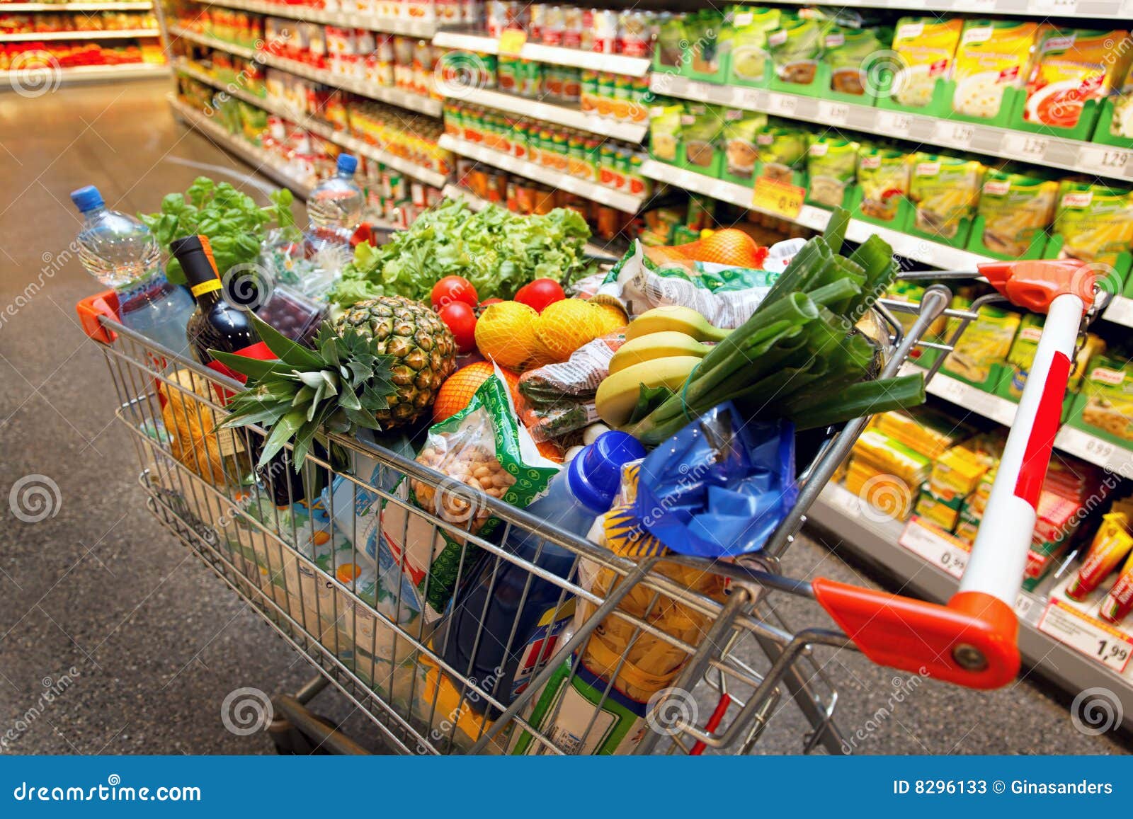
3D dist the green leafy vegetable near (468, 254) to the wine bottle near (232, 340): 34 centimeters
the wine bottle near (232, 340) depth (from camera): 87 centimeters
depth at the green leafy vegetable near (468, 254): 111 centimeters
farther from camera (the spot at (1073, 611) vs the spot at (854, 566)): The spot at (854, 566)
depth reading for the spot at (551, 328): 85 centimeters
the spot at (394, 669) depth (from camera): 82 centimeters
